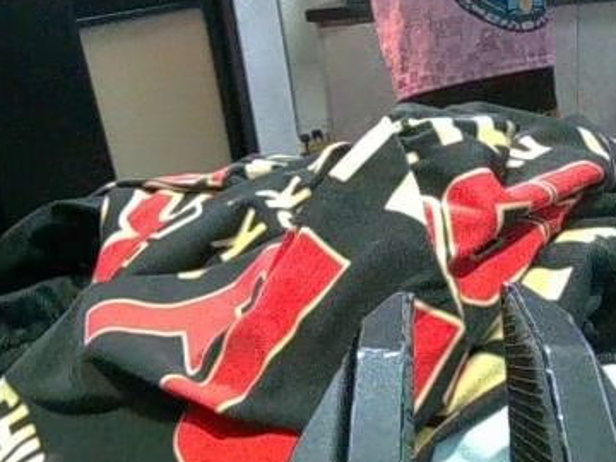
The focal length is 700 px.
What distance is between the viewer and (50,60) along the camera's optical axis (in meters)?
0.369

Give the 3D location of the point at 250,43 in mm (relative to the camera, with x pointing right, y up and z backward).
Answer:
(-87, 288, -1080)

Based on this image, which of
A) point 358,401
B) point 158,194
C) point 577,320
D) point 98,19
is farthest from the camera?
point 98,19

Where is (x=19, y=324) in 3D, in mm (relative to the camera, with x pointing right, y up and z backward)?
(-114, -37, -287)

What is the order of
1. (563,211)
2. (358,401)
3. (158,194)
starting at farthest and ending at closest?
1. (158,194)
2. (563,211)
3. (358,401)

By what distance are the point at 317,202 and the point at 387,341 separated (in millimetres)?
113

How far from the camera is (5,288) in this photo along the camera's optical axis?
0.959 feet

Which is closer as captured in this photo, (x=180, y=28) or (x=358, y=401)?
(x=358, y=401)

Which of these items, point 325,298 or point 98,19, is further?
point 98,19

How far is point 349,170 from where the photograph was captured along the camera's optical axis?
0.677 feet

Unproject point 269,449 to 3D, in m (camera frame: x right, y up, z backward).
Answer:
(-0.009, -0.054, -0.174)

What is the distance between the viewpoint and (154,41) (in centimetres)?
92.9

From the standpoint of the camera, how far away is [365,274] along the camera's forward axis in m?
0.183

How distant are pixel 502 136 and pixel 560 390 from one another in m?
0.145

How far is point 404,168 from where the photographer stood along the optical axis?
202mm

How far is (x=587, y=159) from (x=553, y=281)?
2.86 inches

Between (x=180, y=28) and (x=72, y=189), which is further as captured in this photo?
(x=180, y=28)

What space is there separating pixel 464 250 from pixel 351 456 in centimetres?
11.3

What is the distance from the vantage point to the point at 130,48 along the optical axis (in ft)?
2.927

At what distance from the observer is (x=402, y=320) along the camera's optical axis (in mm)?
99

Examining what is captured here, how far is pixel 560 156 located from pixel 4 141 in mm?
248

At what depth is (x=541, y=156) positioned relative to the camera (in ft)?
0.771

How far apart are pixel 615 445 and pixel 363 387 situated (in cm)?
2.9
